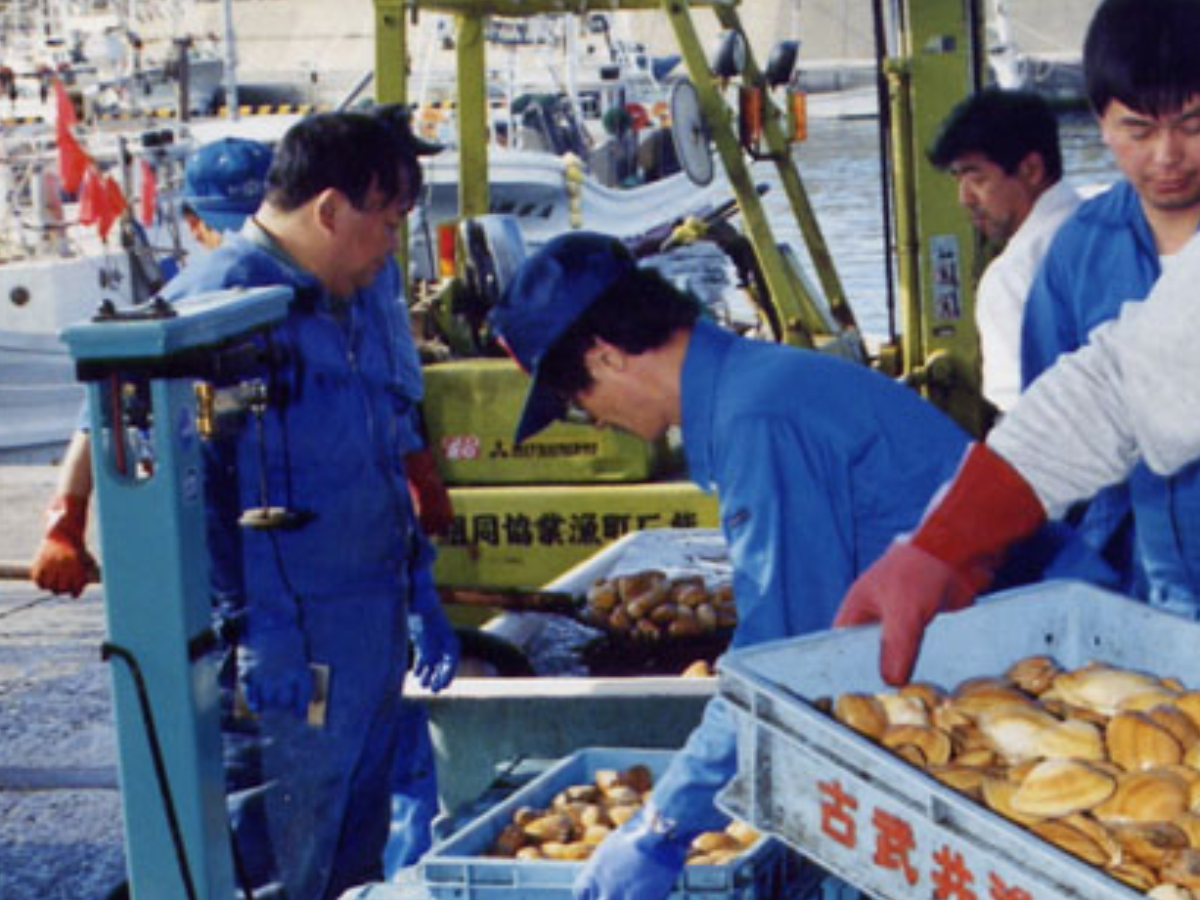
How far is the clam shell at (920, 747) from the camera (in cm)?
225.0
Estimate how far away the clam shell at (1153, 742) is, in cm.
225.2
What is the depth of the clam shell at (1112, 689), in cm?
243.4
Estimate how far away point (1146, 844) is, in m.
2.055
